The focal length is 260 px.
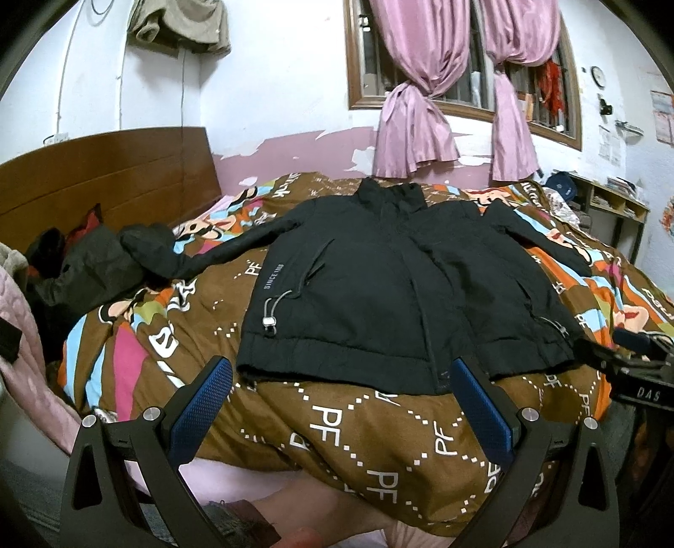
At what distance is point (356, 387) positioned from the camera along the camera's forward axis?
206 mm

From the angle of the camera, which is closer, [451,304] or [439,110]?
[451,304]

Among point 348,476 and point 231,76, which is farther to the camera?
point 231,76

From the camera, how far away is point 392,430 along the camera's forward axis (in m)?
0.178

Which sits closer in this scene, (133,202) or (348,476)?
(348,476)

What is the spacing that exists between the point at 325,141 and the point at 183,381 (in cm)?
138.0

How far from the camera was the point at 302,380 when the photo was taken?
21.1 centimetres

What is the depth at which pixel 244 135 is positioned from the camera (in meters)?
1.258

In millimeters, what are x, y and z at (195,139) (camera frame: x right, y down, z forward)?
(-796, -798, 1104)

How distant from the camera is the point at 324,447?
0.176 meters

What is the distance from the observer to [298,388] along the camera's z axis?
0.679 ft

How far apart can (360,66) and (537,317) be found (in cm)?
149.5

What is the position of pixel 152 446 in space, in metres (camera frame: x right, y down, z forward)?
(-0.053, 0.046, 0.047)

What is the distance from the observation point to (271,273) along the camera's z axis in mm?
307

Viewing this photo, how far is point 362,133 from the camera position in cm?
125.5

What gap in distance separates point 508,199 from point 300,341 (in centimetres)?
135.2

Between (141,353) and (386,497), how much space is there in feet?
1.161

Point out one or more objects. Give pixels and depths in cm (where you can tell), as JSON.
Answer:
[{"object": "patterned bedspread", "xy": [345, 425], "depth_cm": 18.4}, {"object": "pink quilt", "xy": [26, 354]}, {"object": "wooden headboard", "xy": [104, 182]}, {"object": "black zip jacket", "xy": [379, 290], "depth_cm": 25.6}]
